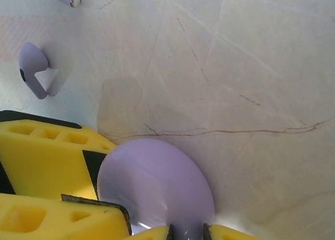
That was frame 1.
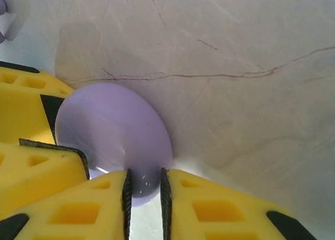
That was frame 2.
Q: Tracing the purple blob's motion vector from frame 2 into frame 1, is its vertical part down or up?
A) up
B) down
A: B) down
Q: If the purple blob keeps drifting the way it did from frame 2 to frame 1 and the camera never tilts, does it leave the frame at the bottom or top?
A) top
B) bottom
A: B) bottom
